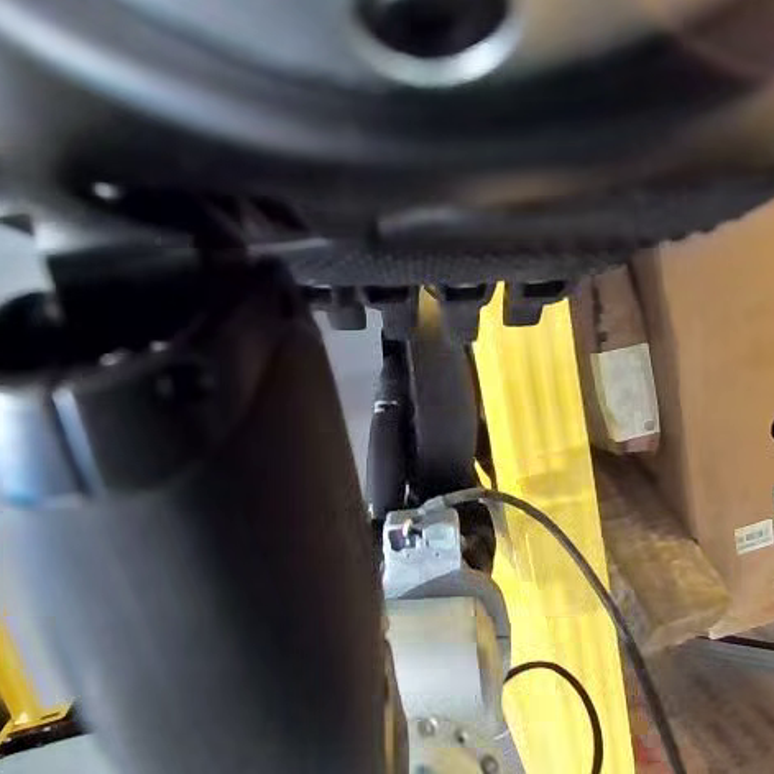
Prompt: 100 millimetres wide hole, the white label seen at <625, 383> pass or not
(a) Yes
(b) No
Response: a

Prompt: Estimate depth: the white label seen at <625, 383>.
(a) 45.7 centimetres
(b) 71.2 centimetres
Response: a

